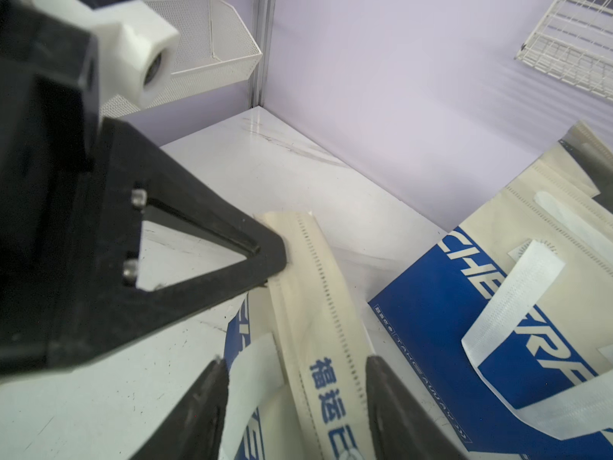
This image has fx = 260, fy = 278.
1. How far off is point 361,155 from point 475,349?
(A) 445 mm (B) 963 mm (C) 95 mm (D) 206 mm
A
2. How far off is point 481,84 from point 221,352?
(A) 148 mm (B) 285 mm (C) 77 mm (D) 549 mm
D
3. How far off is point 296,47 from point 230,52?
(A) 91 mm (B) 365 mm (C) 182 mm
C
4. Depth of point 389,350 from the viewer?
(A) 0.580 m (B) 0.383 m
B
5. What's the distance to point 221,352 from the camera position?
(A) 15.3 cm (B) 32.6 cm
B
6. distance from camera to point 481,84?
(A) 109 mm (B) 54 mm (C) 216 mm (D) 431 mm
D
